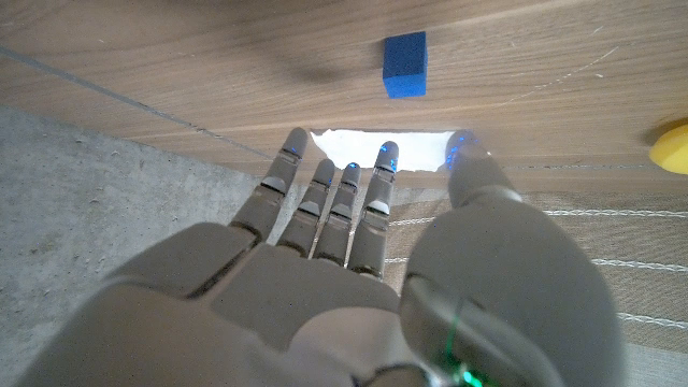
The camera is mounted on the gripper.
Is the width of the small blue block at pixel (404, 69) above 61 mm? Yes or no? No
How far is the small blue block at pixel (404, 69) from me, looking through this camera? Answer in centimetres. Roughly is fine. Looks like 15 cm.
